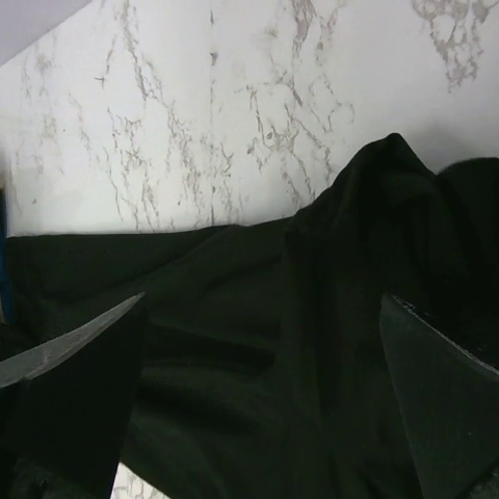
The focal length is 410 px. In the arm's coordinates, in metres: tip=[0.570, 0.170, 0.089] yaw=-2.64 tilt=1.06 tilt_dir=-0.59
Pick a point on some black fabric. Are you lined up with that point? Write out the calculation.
Black fabric: pixel (267, 395)
Spot straight below the gripper: (330, 297)
Error right in the image ≈ -0.049 m
Error up in the image ≈ -0.059 m
Image right, in the arm's axes = (cos(yaw), sin(yaw)) = (cos(-2.64), sin(-2.64)) = (-0.877, -0.481)
Image up, in the arm's axes = (-sin(yaw), cos(yaw)) = (0.481, -0.877)
Move = error right × image right + error up × image up = -0.049 × (-0.877, -0.481) + (-0.059) × (0.481, -0.877) = (0.015, 0.075) m
Target = tip + move = (0.570, 0.170) + (0.015, 0.075) = (0.585, 0.245) m
Length of the move = √(0.015² + 0.075²) = 0.076 m
Lined up (within 0.02 m)? 0.076 ≥ 0.02, so no
